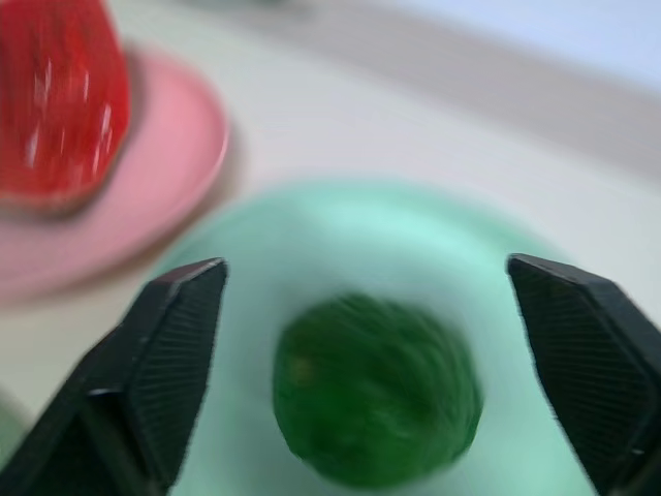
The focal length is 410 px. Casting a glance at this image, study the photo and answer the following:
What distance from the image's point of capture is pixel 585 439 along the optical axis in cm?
7.2

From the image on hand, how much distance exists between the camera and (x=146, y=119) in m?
0.23

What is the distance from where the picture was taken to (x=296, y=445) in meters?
0.11

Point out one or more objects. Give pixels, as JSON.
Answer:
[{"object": "ball", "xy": [376, 402]}]

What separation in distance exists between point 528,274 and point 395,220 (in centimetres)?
10.9

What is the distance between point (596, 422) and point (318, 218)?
14.0 centimetres

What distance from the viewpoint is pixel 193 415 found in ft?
0.25

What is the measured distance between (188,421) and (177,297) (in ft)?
0.08

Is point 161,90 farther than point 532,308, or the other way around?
point 161,90

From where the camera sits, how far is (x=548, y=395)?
0.08m

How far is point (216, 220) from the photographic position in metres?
0.18

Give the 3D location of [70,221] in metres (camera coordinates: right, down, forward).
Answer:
(-0.115, -0.011, 0.183)

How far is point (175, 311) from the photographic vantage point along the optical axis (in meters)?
0.07

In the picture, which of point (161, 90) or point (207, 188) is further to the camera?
point (161, 90)

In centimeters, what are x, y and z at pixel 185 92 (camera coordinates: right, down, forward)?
(-8.6, -9.4, 24.9)

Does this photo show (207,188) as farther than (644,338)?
Yes

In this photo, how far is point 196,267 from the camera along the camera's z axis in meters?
0.09
